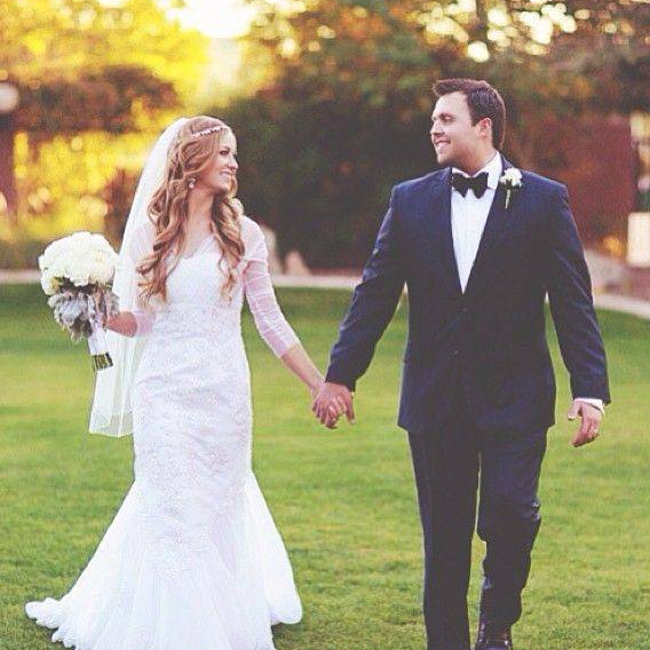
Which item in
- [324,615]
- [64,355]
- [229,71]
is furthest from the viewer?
[229,71]

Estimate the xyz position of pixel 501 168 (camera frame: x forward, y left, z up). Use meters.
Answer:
(5.22, -0.59, 0.52)

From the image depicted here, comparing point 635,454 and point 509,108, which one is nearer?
point 635,454

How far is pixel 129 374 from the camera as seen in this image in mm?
5983

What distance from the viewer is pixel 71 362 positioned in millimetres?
16479

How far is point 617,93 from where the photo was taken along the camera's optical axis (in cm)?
2825

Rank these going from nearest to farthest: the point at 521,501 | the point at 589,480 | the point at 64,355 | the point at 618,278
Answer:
1. the point at 521,501
2. the point at 589,480
3. the point at 64,355
4. the point at 618,278

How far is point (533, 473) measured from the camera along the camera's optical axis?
5236 mm

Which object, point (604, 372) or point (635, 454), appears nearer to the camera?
point (604, 372)

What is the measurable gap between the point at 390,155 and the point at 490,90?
26700mm

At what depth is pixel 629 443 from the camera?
1117cm

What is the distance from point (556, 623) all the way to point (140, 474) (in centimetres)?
186

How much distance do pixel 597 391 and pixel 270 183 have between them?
87.5 feet

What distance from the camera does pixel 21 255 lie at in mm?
29518

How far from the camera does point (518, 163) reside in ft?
102

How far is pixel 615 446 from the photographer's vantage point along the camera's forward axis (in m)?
11.0

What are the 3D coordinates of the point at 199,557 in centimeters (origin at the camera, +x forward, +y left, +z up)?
(546, 44, -81)

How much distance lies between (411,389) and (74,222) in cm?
2672

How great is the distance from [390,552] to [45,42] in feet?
78.5

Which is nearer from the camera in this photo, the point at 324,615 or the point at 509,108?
the point at 324,615

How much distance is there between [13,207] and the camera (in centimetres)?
3483

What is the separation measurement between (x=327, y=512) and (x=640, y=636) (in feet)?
9.09

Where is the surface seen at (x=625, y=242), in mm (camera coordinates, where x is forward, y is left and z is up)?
(34014, -6520, 1801)
